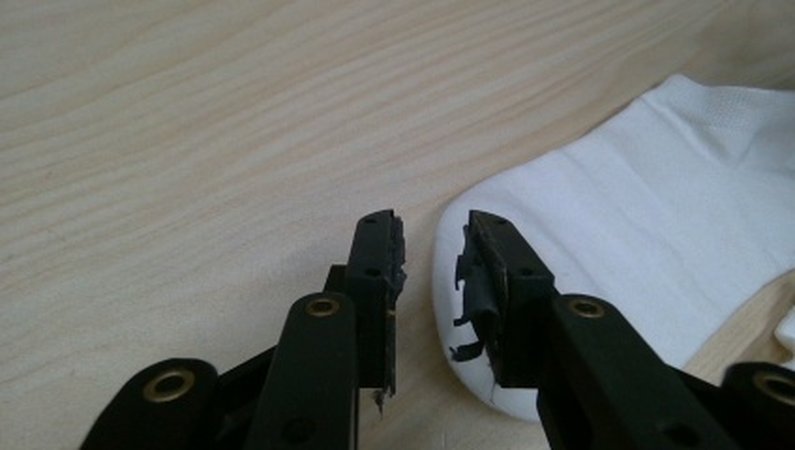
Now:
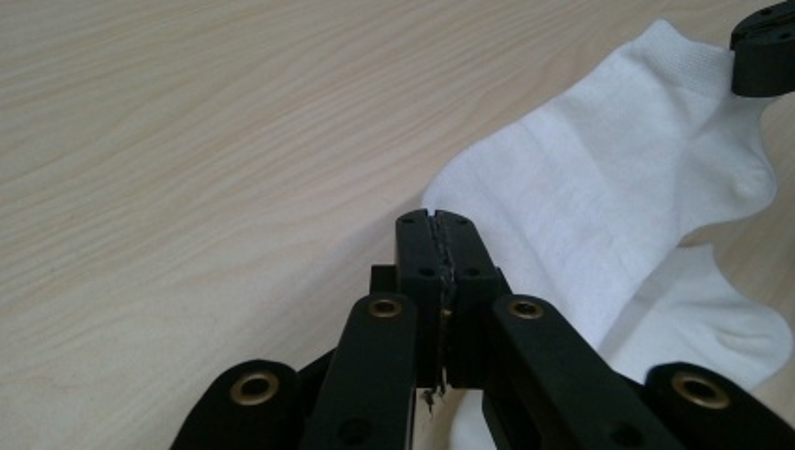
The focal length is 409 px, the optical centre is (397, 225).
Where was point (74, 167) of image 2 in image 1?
[56, 101]
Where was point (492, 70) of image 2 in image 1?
[634, 29]
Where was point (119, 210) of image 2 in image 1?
[115, 173]
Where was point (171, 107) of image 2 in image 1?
[202, 29]
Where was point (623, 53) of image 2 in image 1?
moved
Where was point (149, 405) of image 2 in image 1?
out of view
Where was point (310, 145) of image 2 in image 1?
[392, 105]
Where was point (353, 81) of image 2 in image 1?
[451, 22]
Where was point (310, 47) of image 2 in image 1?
out of view
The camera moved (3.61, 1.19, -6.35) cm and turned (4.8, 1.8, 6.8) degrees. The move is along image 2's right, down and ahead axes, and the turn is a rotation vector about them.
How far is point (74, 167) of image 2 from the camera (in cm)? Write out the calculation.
In image 1: (56, 101)
Lens distortion: small
With the camera's turn undone = (56, 101) rotated by (-4.8, -1.8, -6.8) degrees = (29, 177)
Parallax in x = 29 - 74 = -45 px
Pixels from centre = 29 - 397 = -368 px
Depth = (focal length * move right - pixels from centre * move ahead) / parallax = (409 * 3.61 - (-368) * (-6.35)) / (-45) = (1476.49 - 2336.8) / (-45) = -860.31 / (-45) = 19.1 cm
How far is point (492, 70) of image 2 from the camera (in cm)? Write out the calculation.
In image 1: (634, 29)
Lens distortion: small
With the camera's turn undone = (634, 29) rotated by (-4.8, -1.8, -6.8) degrees = (587, 48)
Parallax in x = 587 - 492 = 95 px
Pixels from centre = 587 - 397 = 190 px
Depth = (focal length * move right - pixels from centre * move ahead) / parallax = (409 * 3.61 - 190 * (-6.35)) / 95 = (1476.49 - (-1206.5)) / 95 = 2682.99 / 95 = 28.2 cm
